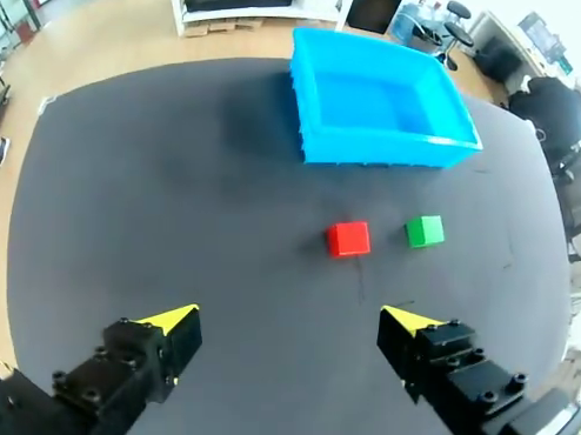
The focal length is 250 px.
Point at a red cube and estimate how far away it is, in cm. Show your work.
Location: (349, 236)
Endpoints: (346, 222), (350, 255)
Apparent size = √((350 − 346)² + (255 − 222)²) = 33 px
Real size ≈ 3.0 cm
Distance from the camera = focal length × real size ÷ apparent size = 250 × 3.0 ÷ 33 = 22.7 cm
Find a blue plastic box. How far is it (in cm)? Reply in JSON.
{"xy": [380, 101], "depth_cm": 30.5}
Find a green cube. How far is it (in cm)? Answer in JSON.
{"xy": [425, 231], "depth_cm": 23.4}
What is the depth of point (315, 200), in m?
0.257
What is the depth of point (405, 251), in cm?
25.5
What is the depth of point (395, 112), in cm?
30.5
